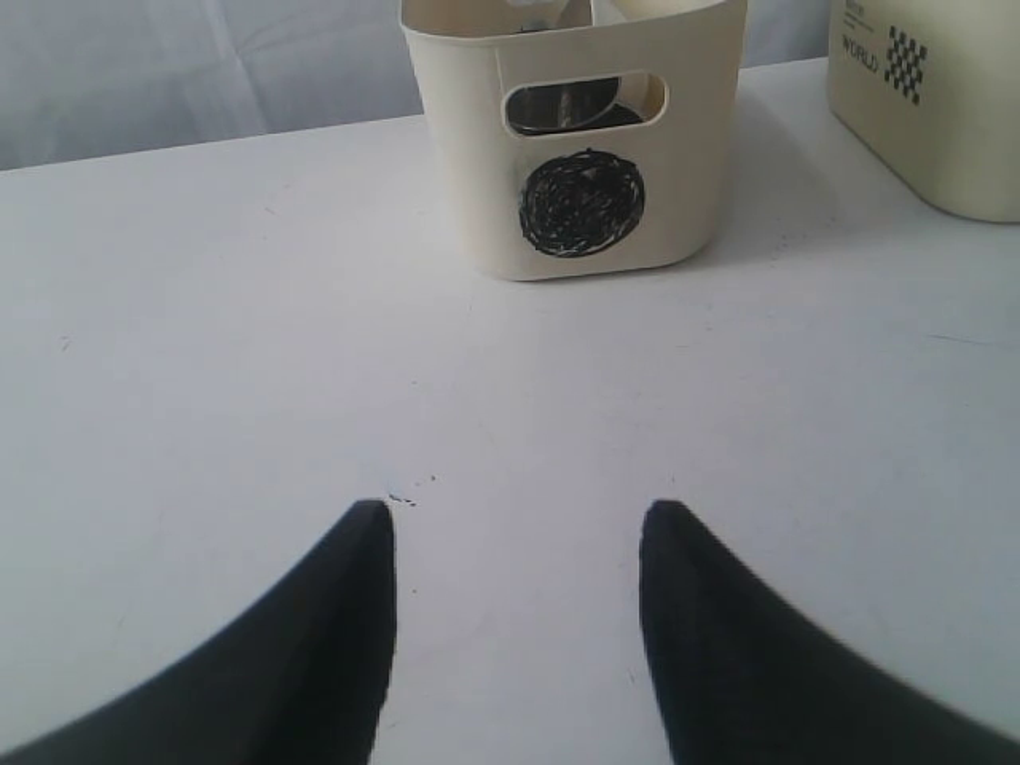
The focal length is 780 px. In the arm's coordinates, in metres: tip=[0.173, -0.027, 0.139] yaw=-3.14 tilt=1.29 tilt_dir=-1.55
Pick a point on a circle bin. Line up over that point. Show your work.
Circle bin: pixel (574, 145)
Where the gripper would land: below the picture
Error right in the picture ≈ 0.026 m
Error up in the picture ≈ 0.270 m
Picture right, in the arm's axes = (cos(yaw), sin(yaw)) = (cos(-3.14), sin(-3.14)) = (-1.000, -0.002)
Picture up, in the arm's axes = (-sin(yaw), cos(yaw)) = (0.002, -1.000)
Move = error right × picture right + error up × picture up = 0.026 × (-1.000, -0.002) + 0.270 × (0.002, -1.000) = (-0.025, -0.270) m
Target = tip + move = (0.173, -0.027) + (-0.025, -0.270) = (0.148, -0.297) m
Distance to move = √((-0.025)² + (-0.270)²) = 0.271 m
Already lined up (within 0.02 m)? 0.271 ≥ 0.02, so no
